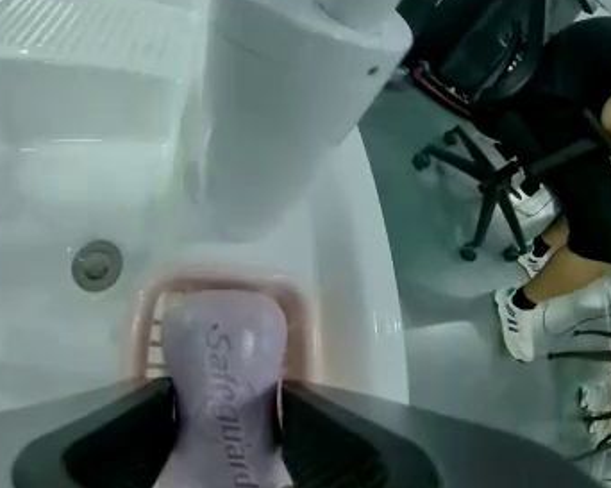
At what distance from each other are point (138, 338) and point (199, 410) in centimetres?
4.7

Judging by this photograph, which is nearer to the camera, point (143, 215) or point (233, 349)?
point (233, 349)

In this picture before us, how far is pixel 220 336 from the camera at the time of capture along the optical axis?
8.6 centimetres

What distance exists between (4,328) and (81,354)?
9.8 centimetres

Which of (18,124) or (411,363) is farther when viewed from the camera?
(411,363)

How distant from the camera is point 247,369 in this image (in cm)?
8.5

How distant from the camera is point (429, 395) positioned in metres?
0.767

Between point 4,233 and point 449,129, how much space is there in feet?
5.587

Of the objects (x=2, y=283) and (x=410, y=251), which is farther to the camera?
(x=410, y=251)

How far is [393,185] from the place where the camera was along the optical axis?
100.8 cm

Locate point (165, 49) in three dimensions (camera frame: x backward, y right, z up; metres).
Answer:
(-0.252, -0.152, 0.238)

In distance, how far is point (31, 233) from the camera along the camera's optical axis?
0.205 meters

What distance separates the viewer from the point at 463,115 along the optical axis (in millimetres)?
1480

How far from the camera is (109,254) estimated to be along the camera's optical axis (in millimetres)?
245

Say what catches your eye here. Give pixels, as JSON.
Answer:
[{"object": "pink soap dish", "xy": [147, 324]}]

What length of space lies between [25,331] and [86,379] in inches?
3.47

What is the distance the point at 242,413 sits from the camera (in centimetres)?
8.2

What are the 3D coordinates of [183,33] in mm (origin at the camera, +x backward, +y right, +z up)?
(-274, -140, 279)
